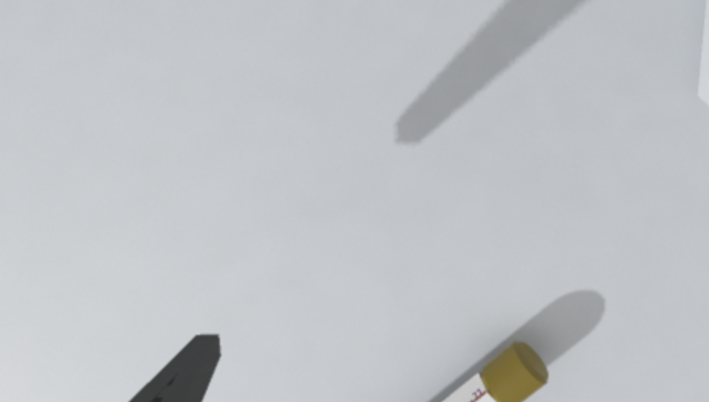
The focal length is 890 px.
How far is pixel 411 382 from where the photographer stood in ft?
0.624

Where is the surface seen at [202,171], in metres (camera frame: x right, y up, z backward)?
(-0.030, 0.006, -0.181)

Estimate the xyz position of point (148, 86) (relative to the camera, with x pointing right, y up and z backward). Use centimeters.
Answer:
(-3.9, 2.2, -17.7)

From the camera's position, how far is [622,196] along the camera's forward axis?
0.560 feet

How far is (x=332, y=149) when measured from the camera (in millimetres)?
176

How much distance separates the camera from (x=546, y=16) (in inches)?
6.37

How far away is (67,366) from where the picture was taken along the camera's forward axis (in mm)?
200

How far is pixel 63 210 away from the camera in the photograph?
0.617 feet

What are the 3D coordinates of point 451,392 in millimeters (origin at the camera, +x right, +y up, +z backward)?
(21, -41, -190)

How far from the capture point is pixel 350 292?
0.608 feet

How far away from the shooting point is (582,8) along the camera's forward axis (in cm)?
16.0

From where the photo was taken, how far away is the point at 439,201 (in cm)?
17.6
